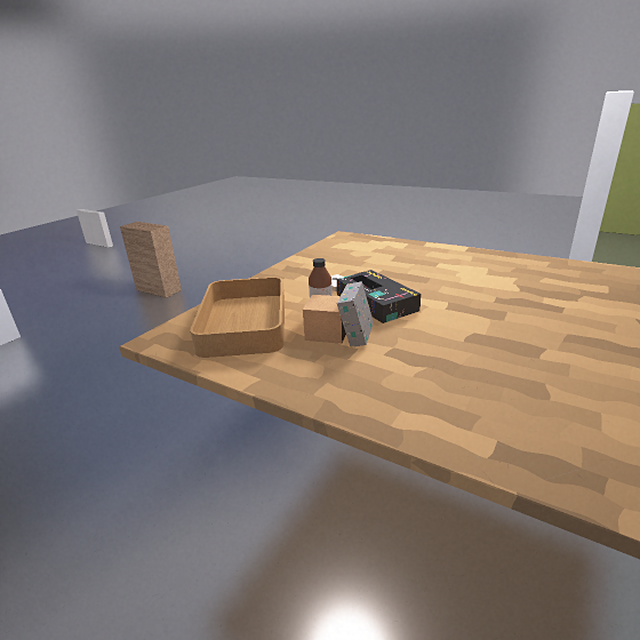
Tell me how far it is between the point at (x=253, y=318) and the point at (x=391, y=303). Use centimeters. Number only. 35.2
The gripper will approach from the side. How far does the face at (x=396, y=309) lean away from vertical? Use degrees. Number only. 1
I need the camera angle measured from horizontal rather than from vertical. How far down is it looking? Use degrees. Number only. 27
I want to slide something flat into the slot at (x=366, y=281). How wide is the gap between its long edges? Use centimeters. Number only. 4.0
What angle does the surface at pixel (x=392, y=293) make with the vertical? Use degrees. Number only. 90
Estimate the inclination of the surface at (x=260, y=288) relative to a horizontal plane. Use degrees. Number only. 90
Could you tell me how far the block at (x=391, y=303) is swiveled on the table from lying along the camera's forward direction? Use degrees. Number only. 29
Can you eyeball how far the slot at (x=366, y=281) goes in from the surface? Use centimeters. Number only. 2.6
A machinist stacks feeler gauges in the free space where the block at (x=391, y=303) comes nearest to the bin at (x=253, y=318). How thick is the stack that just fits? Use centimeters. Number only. 14.7
